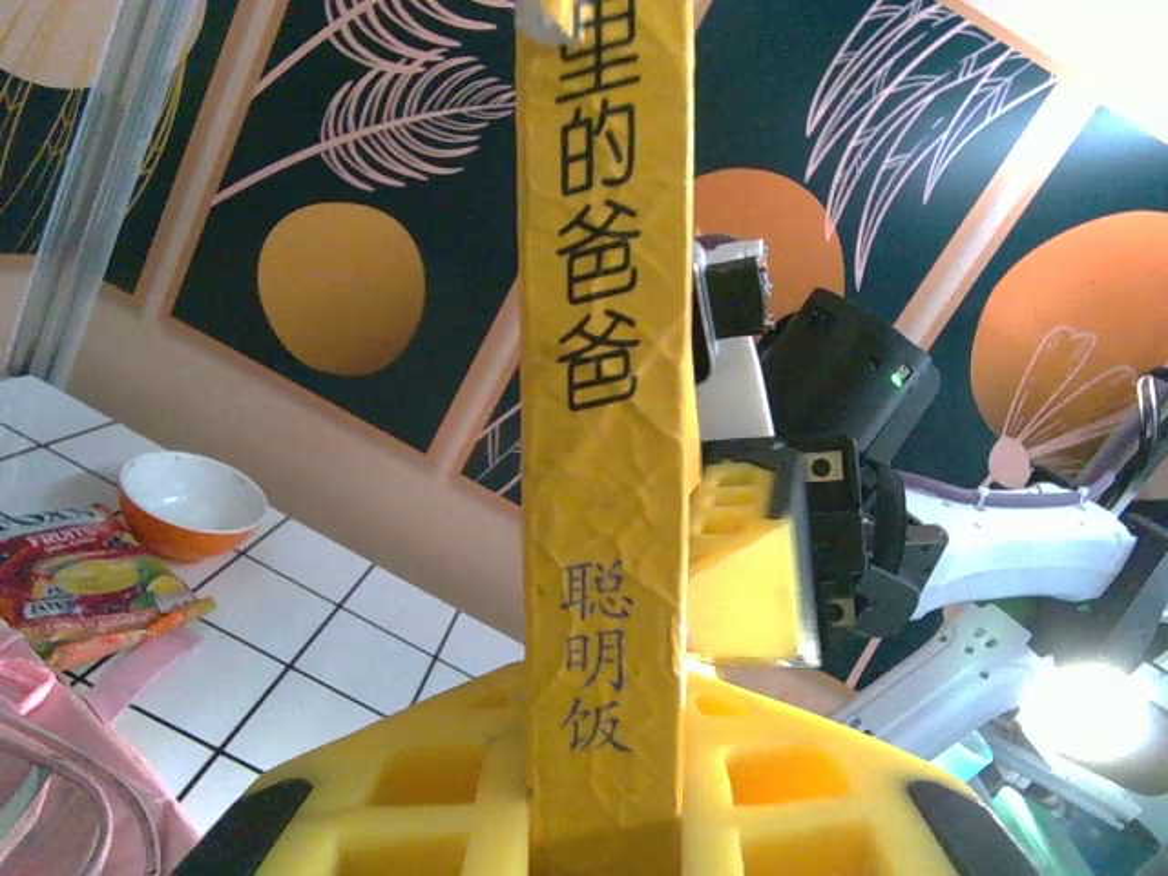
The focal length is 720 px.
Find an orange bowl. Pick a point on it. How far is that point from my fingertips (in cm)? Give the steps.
Where the fingertips would meet: at (591, 704), depth ≈ 9.4 cm
Orange bowl: at (192, 510), depth ≈ 63.3 cm
Ahead = object depth - fingertip depth = 63.3 - 9.4 = 53.9 cm
Right of the fingertips ≈ -34.4 cm
Down from the fingertips ≈ 2.6 cm
Total distance = √(ahead² + right² + down²) = √(53.9² + (-34.4)² + 2.6²) = 64.0 cm
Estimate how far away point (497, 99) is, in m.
0.695
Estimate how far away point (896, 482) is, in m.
0.328
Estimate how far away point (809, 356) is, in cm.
28.4
